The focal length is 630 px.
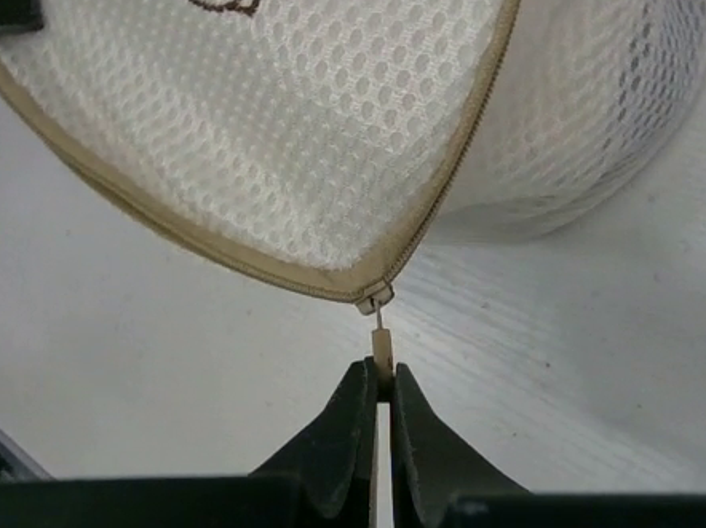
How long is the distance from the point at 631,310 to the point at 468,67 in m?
0.124

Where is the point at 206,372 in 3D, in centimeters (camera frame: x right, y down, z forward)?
(-7.3, 5.4, 31.6)

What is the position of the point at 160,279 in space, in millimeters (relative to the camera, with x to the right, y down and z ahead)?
(-100, 9, 335)

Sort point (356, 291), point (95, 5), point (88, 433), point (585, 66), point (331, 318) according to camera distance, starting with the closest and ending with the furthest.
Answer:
point (585, 66) → point (356, 291) → point (95, 5) → point (331, 318) → point (88, 433)

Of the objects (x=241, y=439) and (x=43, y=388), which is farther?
(x=43, y=388)

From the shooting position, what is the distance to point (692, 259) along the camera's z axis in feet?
0.651

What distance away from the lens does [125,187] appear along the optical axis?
17.1cm

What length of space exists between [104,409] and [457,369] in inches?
8.68

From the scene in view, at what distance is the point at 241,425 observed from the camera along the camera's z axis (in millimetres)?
304

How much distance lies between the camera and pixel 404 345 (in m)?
0.256

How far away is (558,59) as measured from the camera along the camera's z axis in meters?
0.123

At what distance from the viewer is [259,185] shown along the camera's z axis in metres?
0.152

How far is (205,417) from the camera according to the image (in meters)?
0.317

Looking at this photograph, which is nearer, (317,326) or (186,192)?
(186,192)

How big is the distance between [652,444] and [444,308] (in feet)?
0.291

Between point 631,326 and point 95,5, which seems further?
point 631,326

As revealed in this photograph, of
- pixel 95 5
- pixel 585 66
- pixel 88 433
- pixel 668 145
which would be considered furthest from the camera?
pixel 88 433

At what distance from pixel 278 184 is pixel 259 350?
0.532 feet

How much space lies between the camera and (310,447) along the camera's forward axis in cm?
9.1

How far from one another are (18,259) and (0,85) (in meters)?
0.251

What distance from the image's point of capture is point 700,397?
196 mm

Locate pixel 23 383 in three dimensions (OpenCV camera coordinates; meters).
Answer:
(-0.209, 0.076, 0.406)
